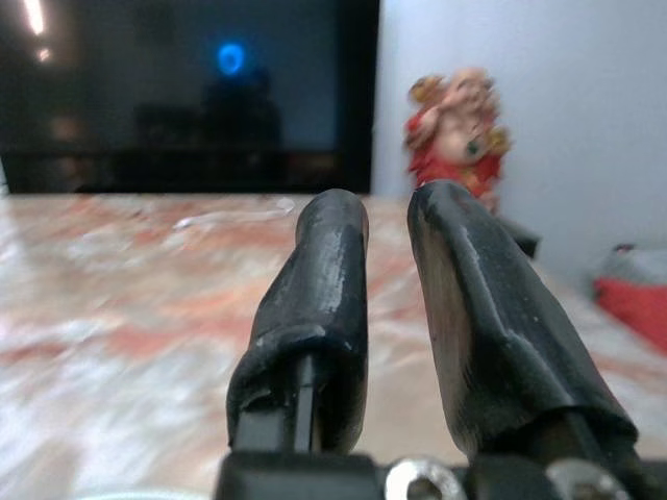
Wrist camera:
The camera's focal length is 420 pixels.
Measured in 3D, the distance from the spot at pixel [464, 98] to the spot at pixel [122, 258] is 95.4 centimeters.
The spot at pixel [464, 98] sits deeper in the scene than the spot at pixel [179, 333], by 77.2 centimeters.
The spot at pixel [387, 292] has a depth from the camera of 43.9 centimeters.
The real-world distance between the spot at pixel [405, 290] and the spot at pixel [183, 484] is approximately 28.7 centimeters.
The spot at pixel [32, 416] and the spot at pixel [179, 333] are 11.3 centimeters apart.
